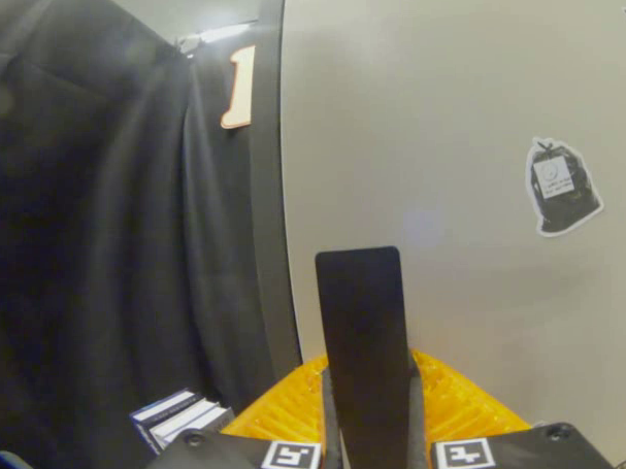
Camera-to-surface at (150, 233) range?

I'd estimate 33.6 in.

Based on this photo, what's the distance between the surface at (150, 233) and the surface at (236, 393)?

My estimate is 22.0 in.

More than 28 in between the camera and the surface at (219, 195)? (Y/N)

Y.

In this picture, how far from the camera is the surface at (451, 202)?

Roughly 6.0 in from the viewpoint.

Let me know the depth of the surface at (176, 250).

Depth: 35.7 in.

